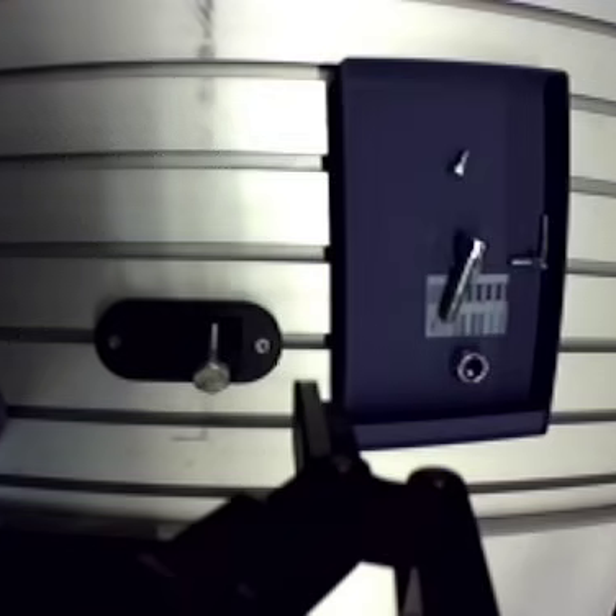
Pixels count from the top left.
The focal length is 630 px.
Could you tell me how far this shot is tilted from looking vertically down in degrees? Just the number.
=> 16
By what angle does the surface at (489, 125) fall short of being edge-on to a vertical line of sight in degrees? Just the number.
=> 89
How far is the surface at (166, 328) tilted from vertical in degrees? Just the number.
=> 70
